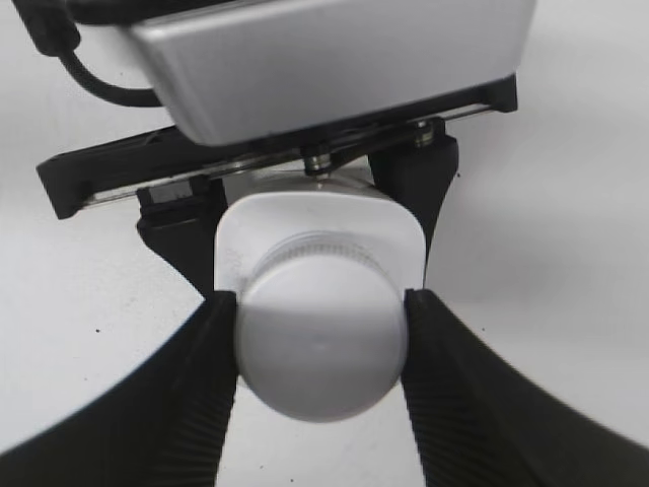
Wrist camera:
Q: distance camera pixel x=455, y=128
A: 8.8 inches
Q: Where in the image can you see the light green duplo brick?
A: not in the image
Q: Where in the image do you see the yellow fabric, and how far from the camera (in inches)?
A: yellow fabric not visible
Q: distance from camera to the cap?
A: 4.1 inches
